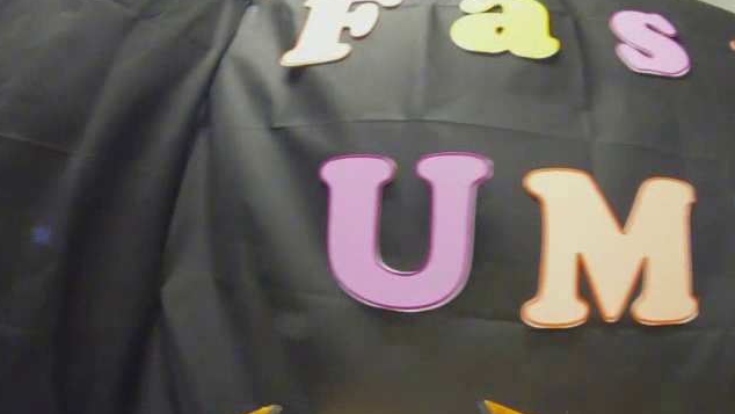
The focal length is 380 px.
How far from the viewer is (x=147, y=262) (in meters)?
0.76

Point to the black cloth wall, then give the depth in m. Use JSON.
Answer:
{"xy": [106, 232], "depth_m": 0.669}

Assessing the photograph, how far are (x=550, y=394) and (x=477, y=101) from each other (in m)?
0.66

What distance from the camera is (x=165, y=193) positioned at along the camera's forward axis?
81.8 cm

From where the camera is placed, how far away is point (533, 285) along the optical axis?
58.9 centimetres

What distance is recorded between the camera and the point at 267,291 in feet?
2.62

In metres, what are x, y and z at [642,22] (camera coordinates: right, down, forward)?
(0.668, -0.559, 0.623)

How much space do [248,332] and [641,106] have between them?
41.06 inches

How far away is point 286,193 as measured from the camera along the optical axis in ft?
2.62

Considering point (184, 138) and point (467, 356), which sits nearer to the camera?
point (467, 356)

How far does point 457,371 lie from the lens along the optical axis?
0.62 m

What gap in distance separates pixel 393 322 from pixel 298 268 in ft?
0.79

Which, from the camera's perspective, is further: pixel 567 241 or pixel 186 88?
pixel 186 88

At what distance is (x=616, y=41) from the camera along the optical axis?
0.64m

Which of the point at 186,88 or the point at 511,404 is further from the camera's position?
the point at 186,88

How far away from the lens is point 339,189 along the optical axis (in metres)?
0.74

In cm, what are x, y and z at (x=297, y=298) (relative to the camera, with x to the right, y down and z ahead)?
(-15.3, 22.1, 76.6)

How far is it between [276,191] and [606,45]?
848mm
